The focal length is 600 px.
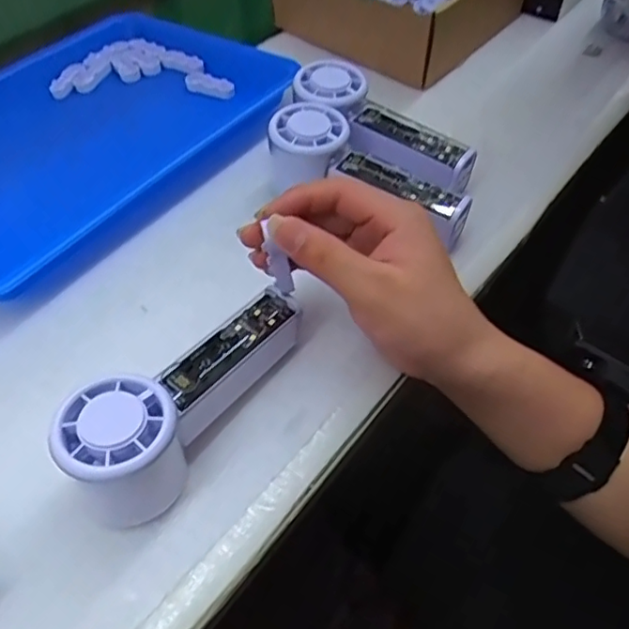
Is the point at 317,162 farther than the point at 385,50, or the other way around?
the point at 385,50

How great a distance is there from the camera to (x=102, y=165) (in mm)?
556

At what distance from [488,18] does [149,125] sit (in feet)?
1.564

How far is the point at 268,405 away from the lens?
351 millimetres

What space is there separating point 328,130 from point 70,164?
0.913 feet

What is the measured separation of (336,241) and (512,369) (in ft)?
0.399

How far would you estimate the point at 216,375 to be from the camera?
32.7cm

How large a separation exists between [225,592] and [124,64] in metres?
0.509

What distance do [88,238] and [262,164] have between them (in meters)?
0.137

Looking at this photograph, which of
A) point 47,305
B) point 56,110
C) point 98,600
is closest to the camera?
point 98,600

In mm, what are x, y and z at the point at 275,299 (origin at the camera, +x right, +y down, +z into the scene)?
(-23, -9, 360)

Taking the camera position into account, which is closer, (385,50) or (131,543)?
(131,543)

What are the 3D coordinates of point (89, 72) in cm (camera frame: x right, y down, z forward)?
(-22.0, -23.6, 58.4)

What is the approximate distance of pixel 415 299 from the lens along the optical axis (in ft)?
1.043

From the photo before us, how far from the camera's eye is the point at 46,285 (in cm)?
41.3

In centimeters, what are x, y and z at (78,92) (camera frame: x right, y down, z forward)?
(-22.6, -21.3, 57.4)

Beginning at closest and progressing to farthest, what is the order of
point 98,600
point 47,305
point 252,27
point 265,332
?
point 98,600 → point 265,332 → point 47,305 → point 252,27

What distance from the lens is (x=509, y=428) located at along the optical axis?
1.148 ft

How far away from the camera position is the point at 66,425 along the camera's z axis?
0.282 m

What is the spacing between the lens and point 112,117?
571 millimetres

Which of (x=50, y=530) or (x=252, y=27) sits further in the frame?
(x=252, y=27)

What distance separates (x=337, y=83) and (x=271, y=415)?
0.270 m

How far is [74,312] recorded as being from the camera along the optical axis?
40.2 centimetres
